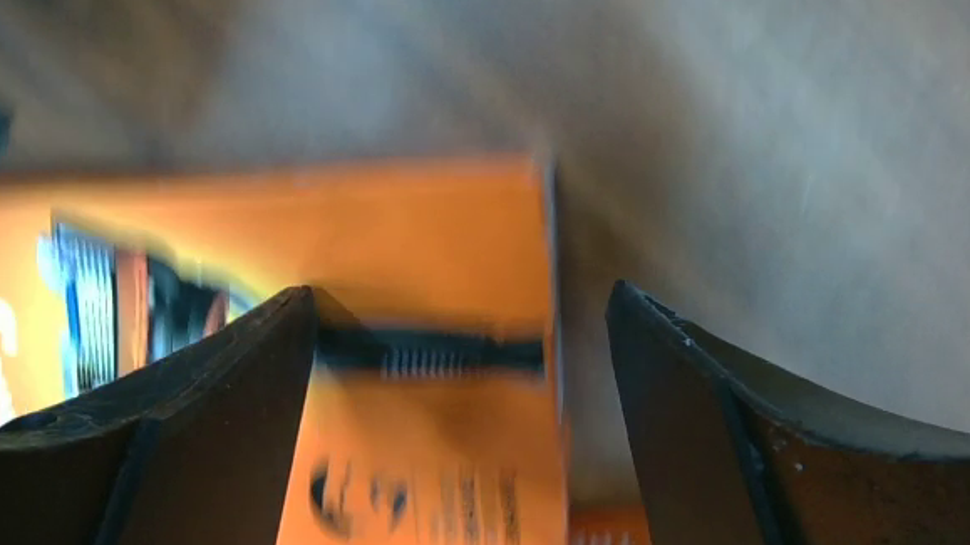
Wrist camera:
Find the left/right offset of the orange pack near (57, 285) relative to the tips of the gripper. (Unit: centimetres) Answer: left by 9.9 centimetres
